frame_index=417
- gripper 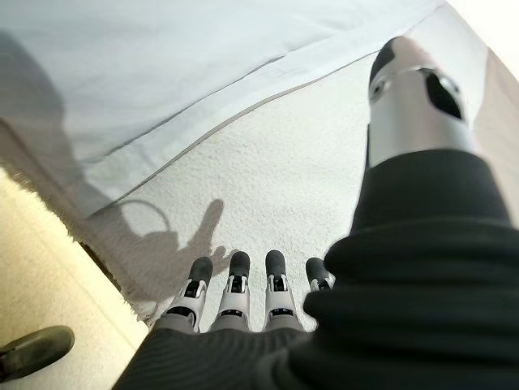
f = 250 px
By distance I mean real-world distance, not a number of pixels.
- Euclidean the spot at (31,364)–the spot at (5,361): 4 centimetres
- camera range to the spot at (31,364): 42 centimetres
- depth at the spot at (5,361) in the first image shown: 40 centimetres
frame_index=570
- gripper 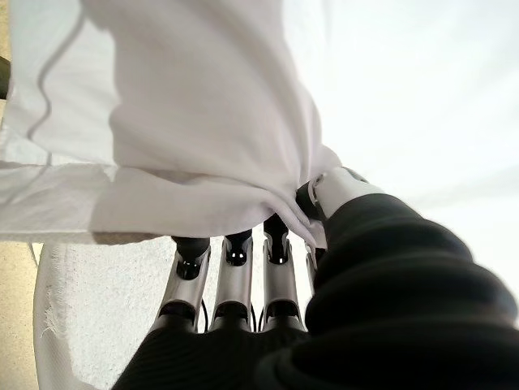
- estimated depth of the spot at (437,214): 15 centimetres
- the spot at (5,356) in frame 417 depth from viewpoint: 41 centimetres
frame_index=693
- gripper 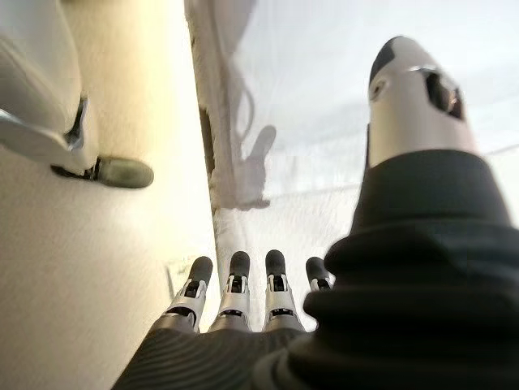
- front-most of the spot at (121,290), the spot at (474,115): The spot at (474,115)
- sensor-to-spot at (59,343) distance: 51 centimetres
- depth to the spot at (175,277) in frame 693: 55 centimetres
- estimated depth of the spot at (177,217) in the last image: 54 centimetres
